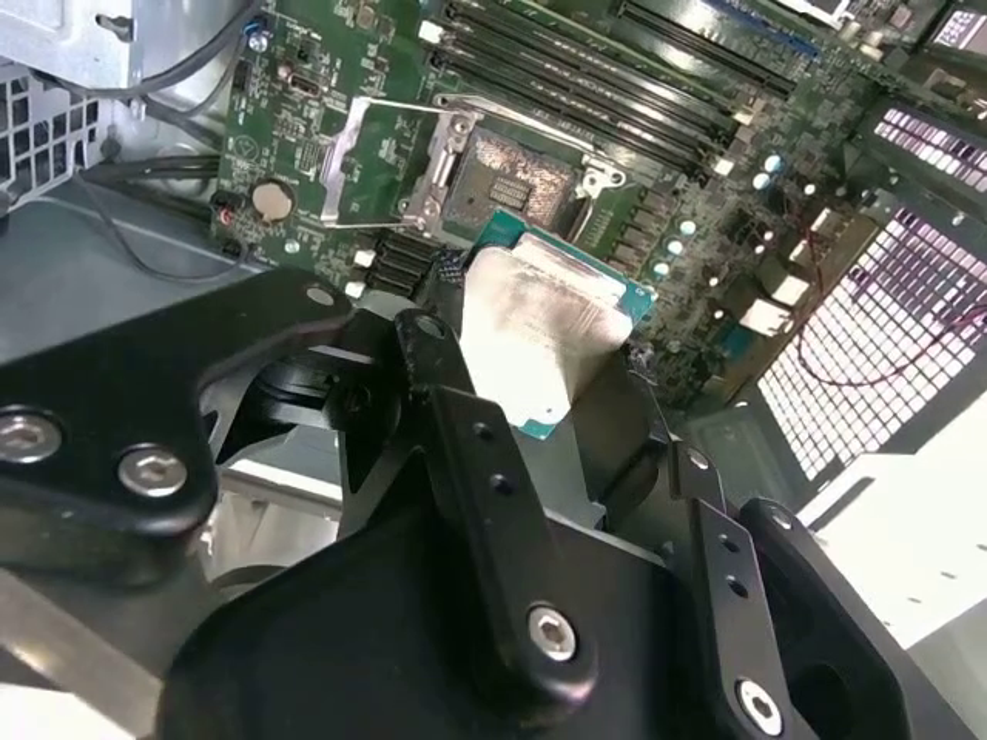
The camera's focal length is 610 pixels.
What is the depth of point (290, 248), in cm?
33.5
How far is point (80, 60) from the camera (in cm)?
20.9
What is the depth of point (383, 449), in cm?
10.2
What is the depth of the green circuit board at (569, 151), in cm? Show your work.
True size ≈ 27.8 cm
Edges: (268, 44), (797, 232)
Apparent size = √((797 - 268)² + (232 - 44)²) = 561 px
Distance from the camera = focal length × true size / apparent size = 610 × 27.8 / 561 = 30.2 cm
